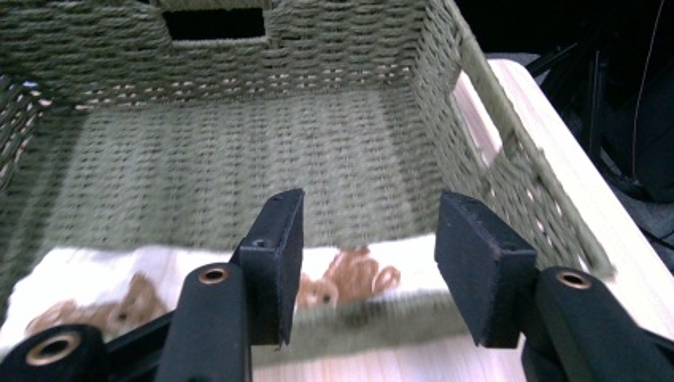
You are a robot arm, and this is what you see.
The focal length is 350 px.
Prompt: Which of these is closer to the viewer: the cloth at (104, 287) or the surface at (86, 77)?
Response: the cloth at (104, 287)

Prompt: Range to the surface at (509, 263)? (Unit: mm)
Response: 69 mm

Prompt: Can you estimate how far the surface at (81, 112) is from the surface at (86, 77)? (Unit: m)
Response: 0.047 m

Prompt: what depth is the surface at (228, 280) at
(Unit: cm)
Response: 6.6 cm

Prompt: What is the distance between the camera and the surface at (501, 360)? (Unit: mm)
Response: 236 mm

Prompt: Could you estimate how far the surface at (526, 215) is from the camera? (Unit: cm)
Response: 19.8 cm

